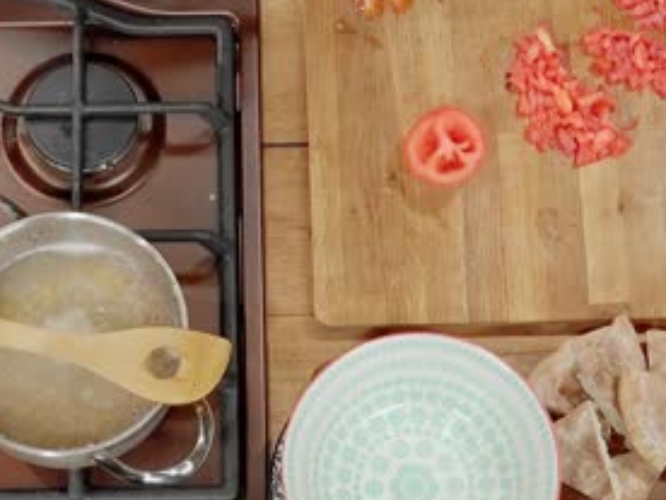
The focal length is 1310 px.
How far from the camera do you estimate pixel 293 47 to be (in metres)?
1.22

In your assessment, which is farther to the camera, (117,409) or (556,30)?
(556,30)

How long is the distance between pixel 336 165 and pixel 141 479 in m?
0.32

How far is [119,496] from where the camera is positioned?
1088mm

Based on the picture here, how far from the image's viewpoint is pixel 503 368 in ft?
3.44

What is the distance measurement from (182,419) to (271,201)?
0.21m

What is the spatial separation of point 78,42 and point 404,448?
17.8 inches

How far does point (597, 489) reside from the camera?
1.10 metres

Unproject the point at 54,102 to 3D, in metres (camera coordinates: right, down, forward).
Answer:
(-0.25, -0.13, 1.16)

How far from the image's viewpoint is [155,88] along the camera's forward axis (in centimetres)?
120

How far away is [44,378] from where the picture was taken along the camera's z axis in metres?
1.03

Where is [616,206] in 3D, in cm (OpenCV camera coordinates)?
(25, -4, 120)

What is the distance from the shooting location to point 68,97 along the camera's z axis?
117 cm

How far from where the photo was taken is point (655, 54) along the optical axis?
48.2 inches

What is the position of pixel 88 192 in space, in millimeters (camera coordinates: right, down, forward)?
(-220, -52, 1167)

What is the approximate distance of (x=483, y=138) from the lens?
119cm

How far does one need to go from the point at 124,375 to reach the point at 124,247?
0.34ft

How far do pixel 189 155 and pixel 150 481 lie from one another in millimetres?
295

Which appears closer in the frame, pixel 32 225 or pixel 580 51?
pixel 32 225

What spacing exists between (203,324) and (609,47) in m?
0.45
